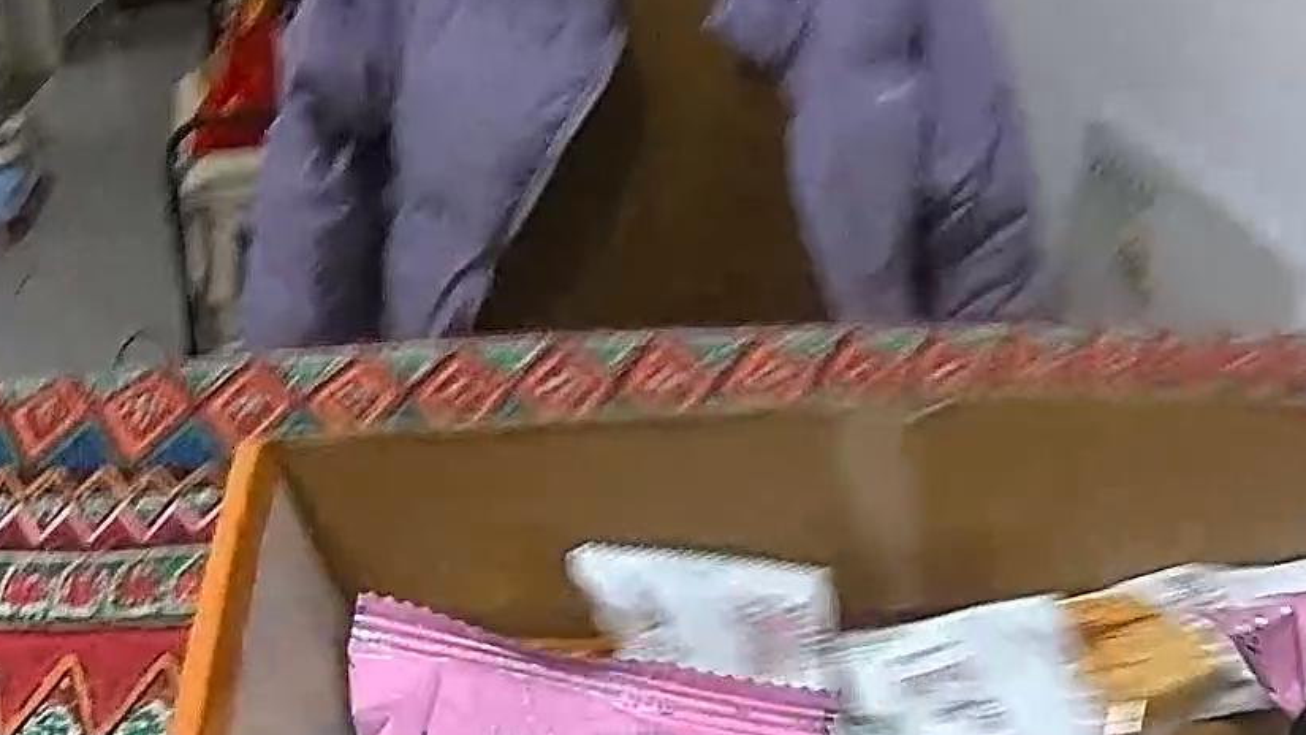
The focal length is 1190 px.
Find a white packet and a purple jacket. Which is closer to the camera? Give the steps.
White packet: pixel (743, 616), depth: about 26.2 cm
Purple jacket: pixel (453, 45), depth: about 91.2 cm
Depths: 26.2 < 91.2
Closer to the camera: white packet
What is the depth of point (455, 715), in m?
0.16
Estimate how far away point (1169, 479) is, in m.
0.29
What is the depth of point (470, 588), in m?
0.28
